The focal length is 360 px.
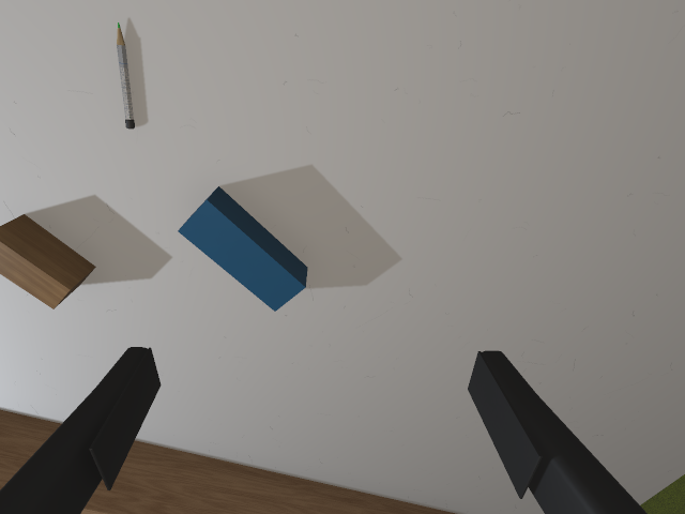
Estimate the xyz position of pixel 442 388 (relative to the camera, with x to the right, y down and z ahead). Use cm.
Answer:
(14.1, 19.0, 53.9)

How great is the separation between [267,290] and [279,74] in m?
0.219

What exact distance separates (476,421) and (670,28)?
50.9cm

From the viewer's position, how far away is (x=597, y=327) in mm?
491

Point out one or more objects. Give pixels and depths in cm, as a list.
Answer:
- pencil (124, 79): 32.0 cm
- block (245, 250): 37.0 cm

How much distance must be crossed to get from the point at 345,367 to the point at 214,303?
204mm

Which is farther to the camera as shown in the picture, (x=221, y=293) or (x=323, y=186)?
(x=221, y=293)

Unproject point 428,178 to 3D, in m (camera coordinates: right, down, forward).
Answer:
(0.088, -0.082, 0.388)

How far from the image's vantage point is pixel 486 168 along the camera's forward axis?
0.385m

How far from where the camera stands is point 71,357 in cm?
49.3

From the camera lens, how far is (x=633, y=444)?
60.6 cm

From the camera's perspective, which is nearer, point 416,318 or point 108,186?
point 108,186

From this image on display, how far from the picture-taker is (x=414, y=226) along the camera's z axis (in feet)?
1.356

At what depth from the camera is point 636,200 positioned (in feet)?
1.343

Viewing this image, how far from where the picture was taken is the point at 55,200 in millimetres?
380

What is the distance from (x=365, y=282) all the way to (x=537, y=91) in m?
0.255

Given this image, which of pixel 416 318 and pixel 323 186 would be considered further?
pixel 416 318

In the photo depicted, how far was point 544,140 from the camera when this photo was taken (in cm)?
37.5
